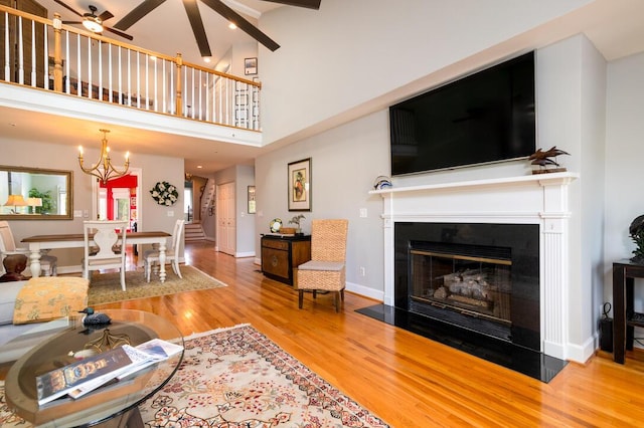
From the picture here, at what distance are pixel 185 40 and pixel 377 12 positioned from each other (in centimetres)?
509

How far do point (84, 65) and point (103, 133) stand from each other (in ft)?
13.7

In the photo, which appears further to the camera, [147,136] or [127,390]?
[147,136]

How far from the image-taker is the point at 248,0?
17.0 ft

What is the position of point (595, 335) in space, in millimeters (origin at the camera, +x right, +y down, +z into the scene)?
(2225, 987, 2389)

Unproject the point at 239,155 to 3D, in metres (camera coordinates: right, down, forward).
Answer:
(-1.77, -1.27, 6.34)

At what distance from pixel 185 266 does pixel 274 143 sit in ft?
10.8

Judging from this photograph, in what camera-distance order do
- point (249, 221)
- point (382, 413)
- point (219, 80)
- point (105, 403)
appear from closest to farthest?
point (105, 403), point (382, 413), point (219, 80), point (249, 221)

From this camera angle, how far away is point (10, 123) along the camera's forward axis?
163 inches

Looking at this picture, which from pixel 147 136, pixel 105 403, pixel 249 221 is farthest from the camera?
pixel 249 221

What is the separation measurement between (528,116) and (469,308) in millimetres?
1818

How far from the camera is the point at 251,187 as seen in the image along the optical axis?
779 centimetres

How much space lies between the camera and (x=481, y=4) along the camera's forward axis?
2.38 m

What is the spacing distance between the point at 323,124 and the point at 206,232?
1026 cm

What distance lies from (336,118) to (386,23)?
1.23 metres

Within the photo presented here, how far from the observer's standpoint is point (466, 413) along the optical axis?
164 centimetres

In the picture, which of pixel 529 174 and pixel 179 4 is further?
pixel 179 4

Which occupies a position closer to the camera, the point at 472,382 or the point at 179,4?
the point at 472,382

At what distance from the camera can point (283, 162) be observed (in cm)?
563

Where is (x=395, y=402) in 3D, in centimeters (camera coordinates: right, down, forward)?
(44, 112, 174)

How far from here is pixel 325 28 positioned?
4039mm

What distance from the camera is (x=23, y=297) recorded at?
213cm

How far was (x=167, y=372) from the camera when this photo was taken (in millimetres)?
1313
